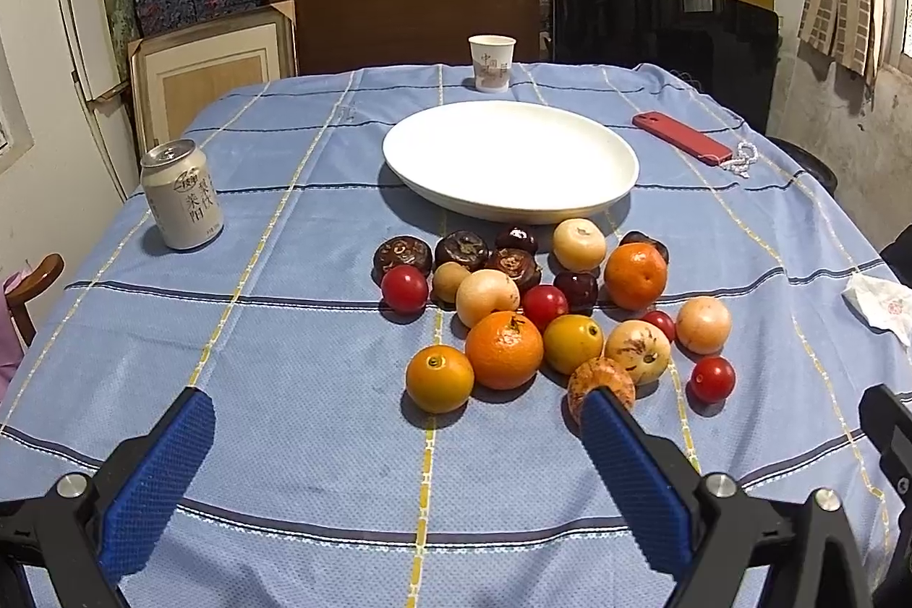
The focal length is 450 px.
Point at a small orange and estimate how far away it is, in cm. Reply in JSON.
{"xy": [505, 345], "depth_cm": 23.8}
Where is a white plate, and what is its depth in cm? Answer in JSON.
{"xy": [501, 162], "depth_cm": 45.3}
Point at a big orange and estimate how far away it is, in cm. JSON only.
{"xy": [633, 272], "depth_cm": 26.9}
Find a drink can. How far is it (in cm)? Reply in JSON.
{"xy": [176, 178], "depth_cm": 33.9}
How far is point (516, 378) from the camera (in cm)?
23.8
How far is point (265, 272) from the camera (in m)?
0.351
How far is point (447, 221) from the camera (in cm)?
38.4
